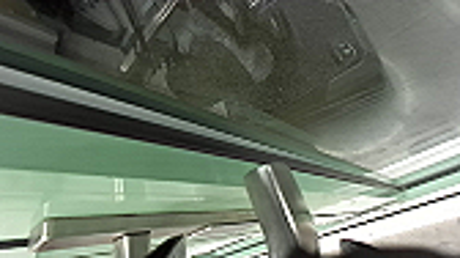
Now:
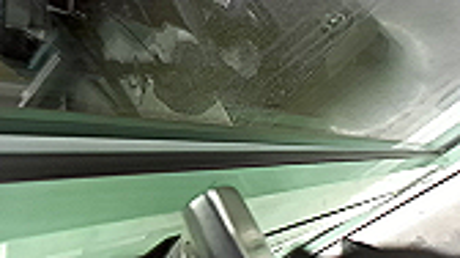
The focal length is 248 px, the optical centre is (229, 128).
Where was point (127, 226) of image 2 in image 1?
[219, 189]
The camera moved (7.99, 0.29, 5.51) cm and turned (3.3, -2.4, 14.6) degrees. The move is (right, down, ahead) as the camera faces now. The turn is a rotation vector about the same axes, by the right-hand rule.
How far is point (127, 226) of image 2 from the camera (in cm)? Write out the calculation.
Match in image 1: (219, 189)
Lens distortion: small
Corrected for the turn = (219, 189) rotated by (-3.3, 2.4, -14.6) degrees = (247, 204)
Parallax in x = 247 - 127 = 120 px
Pixels from centre = 247 - 229 = 18 px
Depth = (focal length * move right - pixels from centre * move ahead) / parallax = (248 * 7.99 - 18 * 5.51) / 120 = (1981.52 - 99.18) / 120 = 1882.34 / 120 = 15.7 cm
